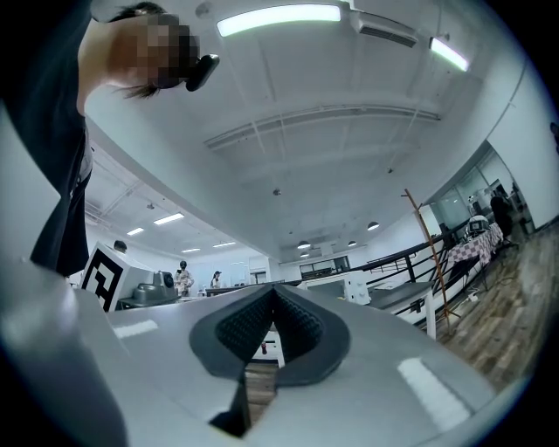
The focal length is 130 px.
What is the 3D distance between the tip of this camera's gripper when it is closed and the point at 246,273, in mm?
6050

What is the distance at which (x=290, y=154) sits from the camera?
2800 millimetres

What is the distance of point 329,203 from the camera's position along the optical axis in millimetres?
4572

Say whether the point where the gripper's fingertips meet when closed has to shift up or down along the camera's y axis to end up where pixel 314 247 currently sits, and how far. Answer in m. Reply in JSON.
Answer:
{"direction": "down", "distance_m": 1.278}

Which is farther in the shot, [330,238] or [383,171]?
[330,238]

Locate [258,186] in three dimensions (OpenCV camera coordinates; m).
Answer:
(-0.465, -0.947, 3.526)

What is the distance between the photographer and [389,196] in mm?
4042

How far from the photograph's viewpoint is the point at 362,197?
4434 millimetres

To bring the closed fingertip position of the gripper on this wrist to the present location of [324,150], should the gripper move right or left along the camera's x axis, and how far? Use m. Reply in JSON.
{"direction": "right", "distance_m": 1.140}

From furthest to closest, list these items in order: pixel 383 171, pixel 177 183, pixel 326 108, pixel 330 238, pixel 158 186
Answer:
1. pixel 330 238
2. pixel 383 171
3. pixel 326 108
4. pixel 177 183
5. pixel 158 186

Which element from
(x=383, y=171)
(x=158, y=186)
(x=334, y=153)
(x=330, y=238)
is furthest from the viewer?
(x=330, y=238)

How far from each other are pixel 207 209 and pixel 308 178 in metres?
2.707

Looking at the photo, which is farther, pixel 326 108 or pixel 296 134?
pixel 296 134

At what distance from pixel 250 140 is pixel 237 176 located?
102.6cm

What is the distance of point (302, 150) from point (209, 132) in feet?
6.402

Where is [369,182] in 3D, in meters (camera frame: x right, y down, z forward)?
(3.090, -1.267, 3.768)

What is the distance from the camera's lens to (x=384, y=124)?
2052mm

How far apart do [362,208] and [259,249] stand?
4.506 metres

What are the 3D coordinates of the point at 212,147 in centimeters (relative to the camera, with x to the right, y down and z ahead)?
(-118.8, -139.0, 215.4)

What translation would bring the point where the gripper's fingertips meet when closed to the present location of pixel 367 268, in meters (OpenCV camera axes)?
(1.170, 0.553, 1.327)

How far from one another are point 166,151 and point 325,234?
6554 millimetres

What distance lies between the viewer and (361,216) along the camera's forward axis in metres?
5.286

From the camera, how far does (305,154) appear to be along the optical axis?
2.856 meters

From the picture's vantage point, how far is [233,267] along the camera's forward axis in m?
5.610

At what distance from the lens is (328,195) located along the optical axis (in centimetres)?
418.4

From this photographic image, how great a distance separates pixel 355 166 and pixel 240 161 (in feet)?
10.021

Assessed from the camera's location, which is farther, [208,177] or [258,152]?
[258,152]
